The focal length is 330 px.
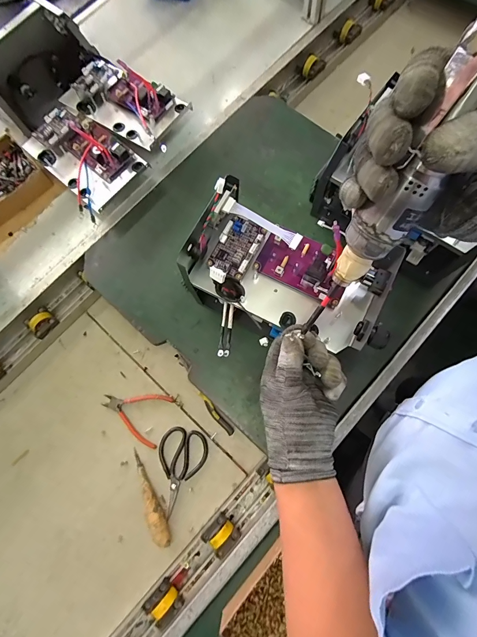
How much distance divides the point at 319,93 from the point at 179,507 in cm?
103.1

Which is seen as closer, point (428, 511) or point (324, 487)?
point (428, 511)

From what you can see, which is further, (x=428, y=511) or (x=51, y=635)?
(x=51, y=635)

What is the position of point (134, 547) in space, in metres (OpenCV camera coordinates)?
(-0.200, 0.441, 0.633)

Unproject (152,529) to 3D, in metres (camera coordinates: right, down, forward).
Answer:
(-0.157, 0.384, 0.599)

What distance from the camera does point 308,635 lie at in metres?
0.270

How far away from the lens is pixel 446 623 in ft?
0.672

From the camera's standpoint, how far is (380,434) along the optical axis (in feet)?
1.257

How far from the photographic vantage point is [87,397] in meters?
0.706

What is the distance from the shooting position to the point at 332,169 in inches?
20.97

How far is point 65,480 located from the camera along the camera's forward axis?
0.654 meters

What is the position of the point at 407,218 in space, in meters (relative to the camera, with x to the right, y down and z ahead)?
(0.113, -0.067, 0.220)

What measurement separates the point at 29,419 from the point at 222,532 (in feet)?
1.492

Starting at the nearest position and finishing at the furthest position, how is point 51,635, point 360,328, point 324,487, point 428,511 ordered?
point 428,511 → point 324,487 → point 360,328 → point 51,635

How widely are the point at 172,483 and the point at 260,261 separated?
46.2 centimetres

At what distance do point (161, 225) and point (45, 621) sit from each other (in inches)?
31.33

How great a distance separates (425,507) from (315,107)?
2.999 feet

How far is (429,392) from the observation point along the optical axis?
0.336 metres

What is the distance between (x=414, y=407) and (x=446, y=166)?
0.806 ft

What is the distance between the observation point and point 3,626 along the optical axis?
0.615 meters

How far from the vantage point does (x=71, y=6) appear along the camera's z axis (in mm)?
906

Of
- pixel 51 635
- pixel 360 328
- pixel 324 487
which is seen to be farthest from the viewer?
pixel 51 635

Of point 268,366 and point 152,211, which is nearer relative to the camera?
point 268,366
